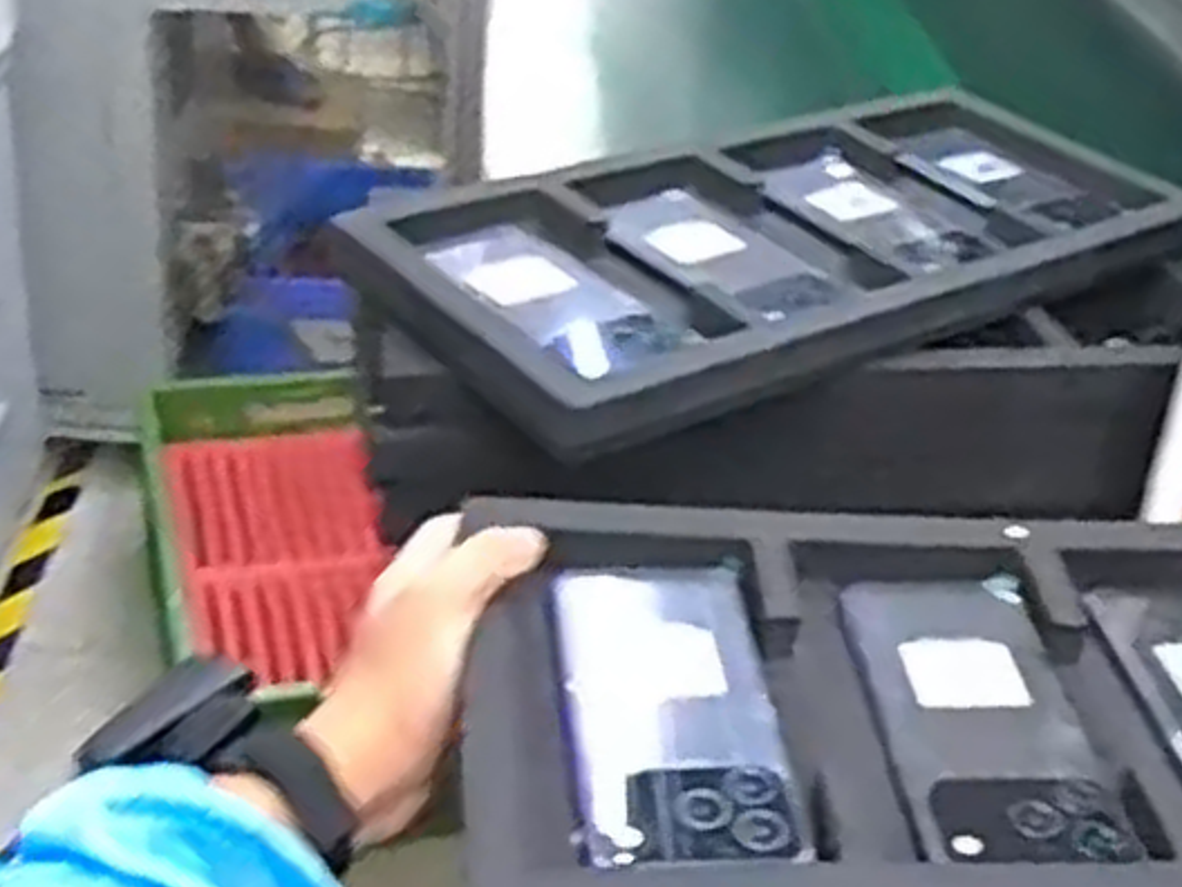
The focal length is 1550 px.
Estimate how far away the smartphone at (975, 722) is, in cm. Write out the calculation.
Edges: (841, 592), (1147, 856)
Physical size across the line of sight ≈ 14.7 cm
Size in the image = √((1147 − 841)² + (856 − 592)²) = 404 px
Distance = focal length × physical size / size in the image = 1550 × 14.7 / 404 = 56.4 cm
